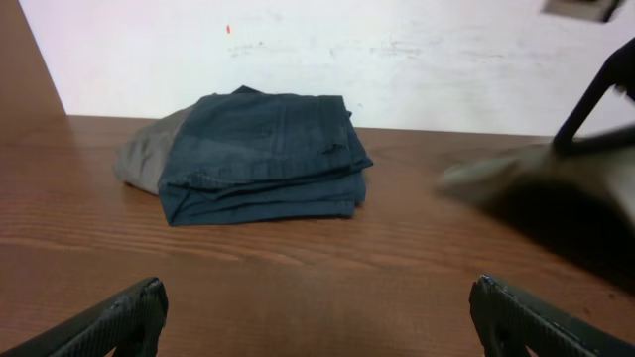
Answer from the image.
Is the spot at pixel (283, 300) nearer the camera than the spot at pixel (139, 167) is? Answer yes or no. Yes
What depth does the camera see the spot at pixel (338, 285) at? Approx. 30.0cm
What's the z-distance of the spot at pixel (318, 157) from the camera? Approx. 39.7cm
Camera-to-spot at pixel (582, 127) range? Approx. 58.7cm
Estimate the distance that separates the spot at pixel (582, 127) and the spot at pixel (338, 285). Approx. 58.2cm
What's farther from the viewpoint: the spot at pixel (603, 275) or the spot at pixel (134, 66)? The spot at pixel (134, 66)
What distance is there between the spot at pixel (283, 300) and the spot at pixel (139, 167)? Approx. 25.9cm
